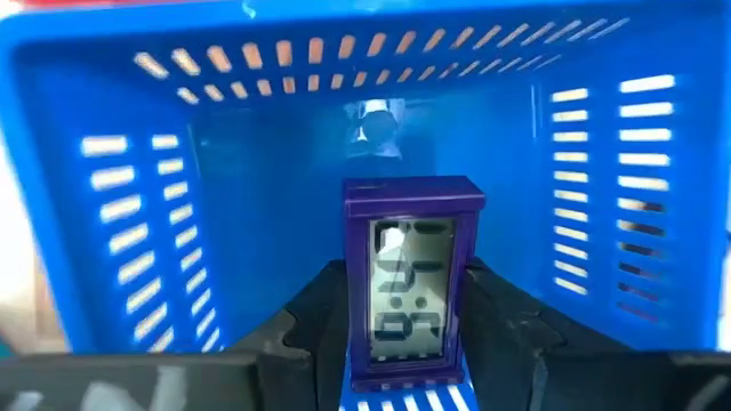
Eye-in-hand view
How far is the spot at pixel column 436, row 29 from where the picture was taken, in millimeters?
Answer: Roughly 77 millimeters.
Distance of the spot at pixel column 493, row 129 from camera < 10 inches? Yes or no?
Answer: yes
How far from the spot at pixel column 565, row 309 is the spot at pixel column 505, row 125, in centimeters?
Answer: My estimate is 7.2 centimeters.
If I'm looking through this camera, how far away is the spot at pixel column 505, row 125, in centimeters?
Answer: It's 13.6 centimeters away.
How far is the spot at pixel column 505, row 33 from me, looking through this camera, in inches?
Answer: Close to 3.4 inches.
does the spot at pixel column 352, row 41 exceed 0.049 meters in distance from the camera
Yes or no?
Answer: yes
